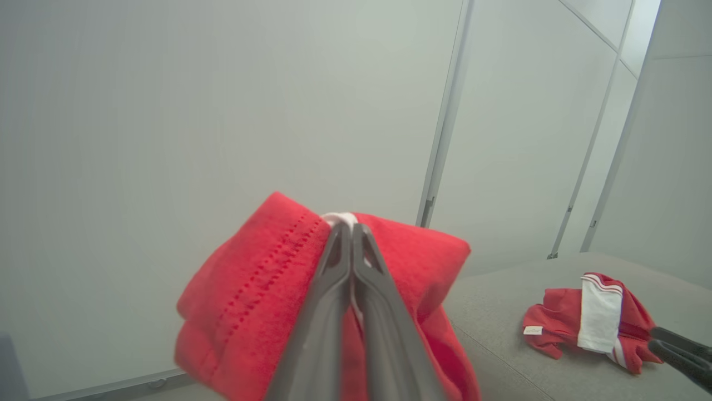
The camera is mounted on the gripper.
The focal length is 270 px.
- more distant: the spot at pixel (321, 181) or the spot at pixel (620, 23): spot at pixel (620, 23)
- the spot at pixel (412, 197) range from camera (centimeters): 86.1
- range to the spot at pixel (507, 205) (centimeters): 112.4
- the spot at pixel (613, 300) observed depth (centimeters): 41.4
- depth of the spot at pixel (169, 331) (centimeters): 58.3
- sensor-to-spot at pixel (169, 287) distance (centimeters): 55.8
